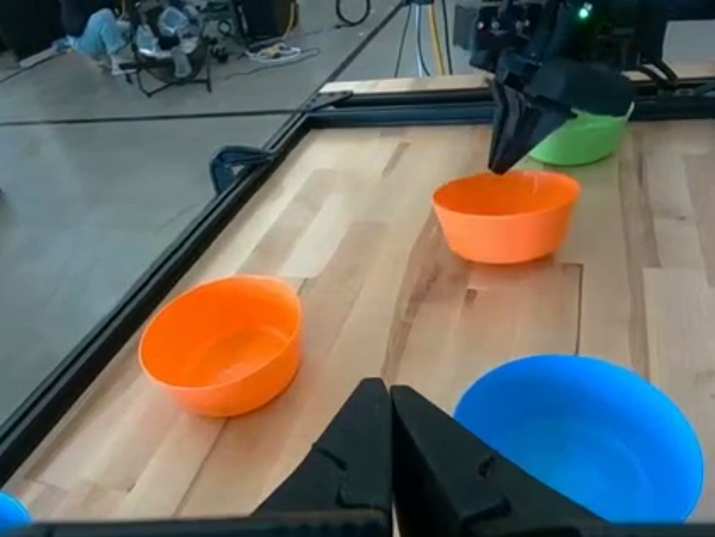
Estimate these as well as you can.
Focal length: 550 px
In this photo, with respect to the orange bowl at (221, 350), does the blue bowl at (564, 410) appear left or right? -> right
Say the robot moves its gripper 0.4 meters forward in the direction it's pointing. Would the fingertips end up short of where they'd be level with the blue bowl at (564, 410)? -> no
